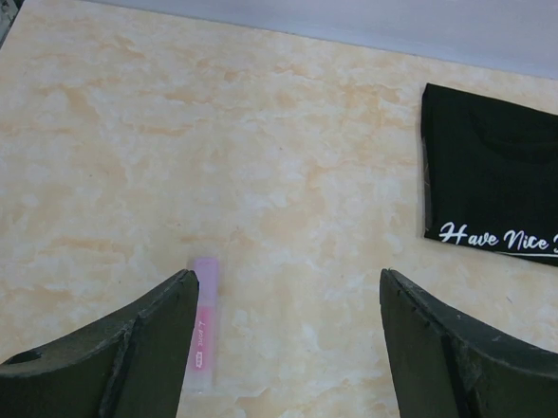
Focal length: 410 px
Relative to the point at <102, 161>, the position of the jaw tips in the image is lower.
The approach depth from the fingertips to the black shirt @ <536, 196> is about 23.9 centimeters.
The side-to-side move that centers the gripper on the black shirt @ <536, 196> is 27.8 centimeters to the right.
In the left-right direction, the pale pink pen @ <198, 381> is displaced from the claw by 7.5 centimeters to the left.
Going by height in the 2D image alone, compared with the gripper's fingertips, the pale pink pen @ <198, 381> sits lower.
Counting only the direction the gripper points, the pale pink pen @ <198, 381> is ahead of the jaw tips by 4.1 centimeters.
